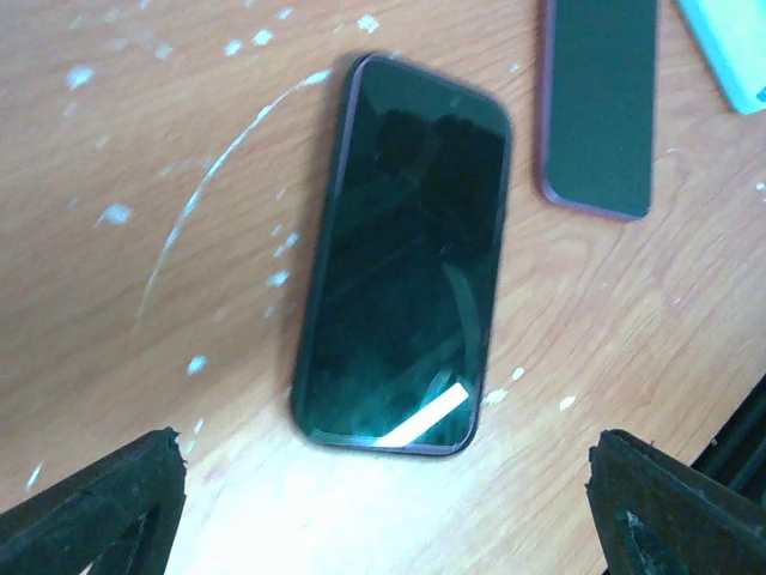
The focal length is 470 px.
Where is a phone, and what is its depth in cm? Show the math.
Position in the image: (395, 346)
Opposite edges: (377, 449), (438, 74)
Size in the image = √((438 - 377)² + (449 - 74)²) = 380 px
True size ≈ 14.9 cm
Distance = focal length × true size / size in the image = 470 × 14.9 / 380 = 18.4 cm
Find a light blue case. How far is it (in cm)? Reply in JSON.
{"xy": [730, 26], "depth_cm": 28.2}
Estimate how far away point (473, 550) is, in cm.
19.4
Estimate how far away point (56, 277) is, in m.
0.145
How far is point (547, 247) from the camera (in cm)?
22.1
